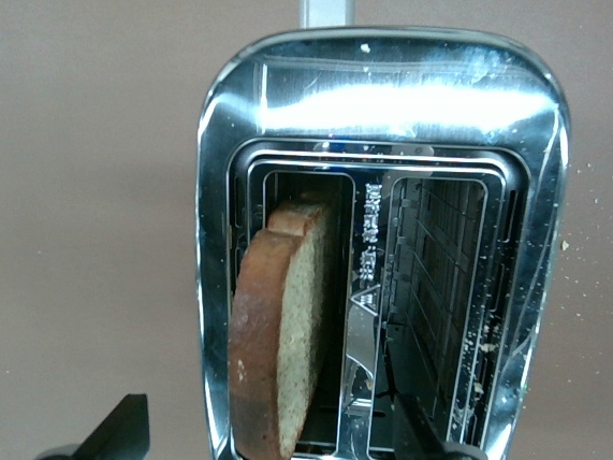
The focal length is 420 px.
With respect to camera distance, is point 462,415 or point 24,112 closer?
point 462,415

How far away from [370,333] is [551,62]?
0.867 ft

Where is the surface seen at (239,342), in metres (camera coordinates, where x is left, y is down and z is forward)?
(0.023, 0.039, 0.141)

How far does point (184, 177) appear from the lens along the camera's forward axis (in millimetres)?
357

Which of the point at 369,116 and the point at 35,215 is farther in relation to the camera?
the point at 35,215

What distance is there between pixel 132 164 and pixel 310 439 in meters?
0.270

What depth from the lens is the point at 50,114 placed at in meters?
0.353

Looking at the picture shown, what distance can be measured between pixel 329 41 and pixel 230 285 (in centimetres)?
10.5

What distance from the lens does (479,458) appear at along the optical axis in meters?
0.104

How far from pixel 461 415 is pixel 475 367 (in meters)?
0.027

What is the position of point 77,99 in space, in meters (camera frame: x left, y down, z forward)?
(0.192, -0.110, 0.348)

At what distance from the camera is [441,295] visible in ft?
0.742

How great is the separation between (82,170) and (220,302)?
0.255m

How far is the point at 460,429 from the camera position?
19.2 centimetres

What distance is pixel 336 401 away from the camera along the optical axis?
0.198m

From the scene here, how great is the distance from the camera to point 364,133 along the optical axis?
16.0cm

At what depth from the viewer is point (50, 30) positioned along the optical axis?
33.6 cm

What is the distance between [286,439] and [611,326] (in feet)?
1.103

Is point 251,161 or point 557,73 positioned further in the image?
point 557,73

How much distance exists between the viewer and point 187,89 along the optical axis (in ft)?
1.111

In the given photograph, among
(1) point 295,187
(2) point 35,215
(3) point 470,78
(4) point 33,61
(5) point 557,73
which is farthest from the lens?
(2) point 35,215

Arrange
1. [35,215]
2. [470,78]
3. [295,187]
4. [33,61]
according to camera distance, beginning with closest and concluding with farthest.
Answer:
[470,78] < [295,187] < [33,61] < [35,215]

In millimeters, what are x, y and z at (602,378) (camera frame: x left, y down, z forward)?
(-267, 134, 371)
